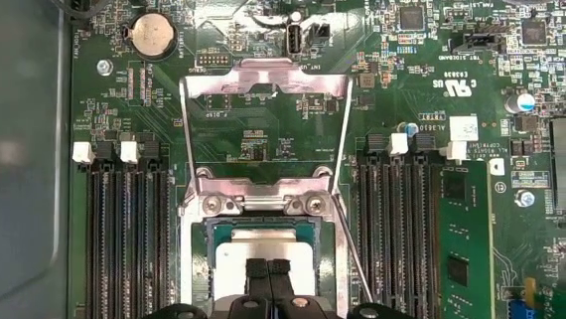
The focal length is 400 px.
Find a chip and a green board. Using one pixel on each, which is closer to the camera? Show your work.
Chip: at (533, 29), depth ≈ 18.5 cm
Green board: at (465, 238), depth ≈ 15.8 cm
Compare the depths: 15.8 < 18.5
Closer to the camera: green board
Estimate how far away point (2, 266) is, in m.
0.138
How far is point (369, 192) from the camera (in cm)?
17.9
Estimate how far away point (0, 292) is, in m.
0.137
